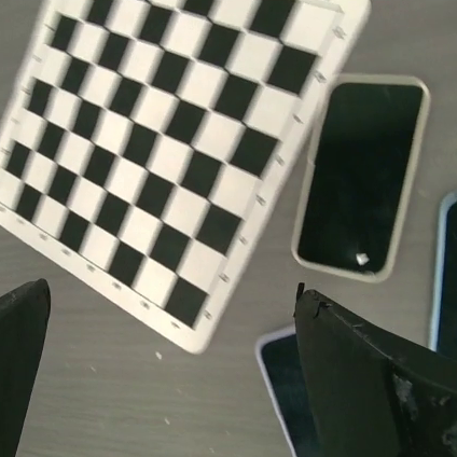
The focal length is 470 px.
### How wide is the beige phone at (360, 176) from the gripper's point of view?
0.079m

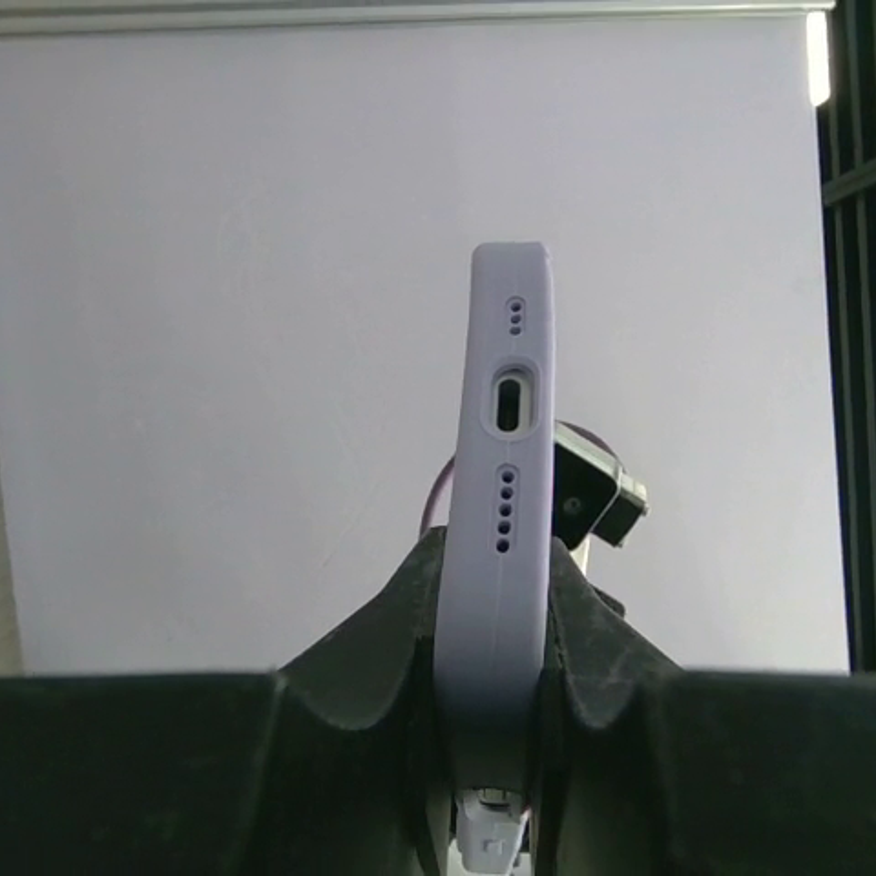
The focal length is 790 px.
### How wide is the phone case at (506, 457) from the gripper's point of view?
0.012m

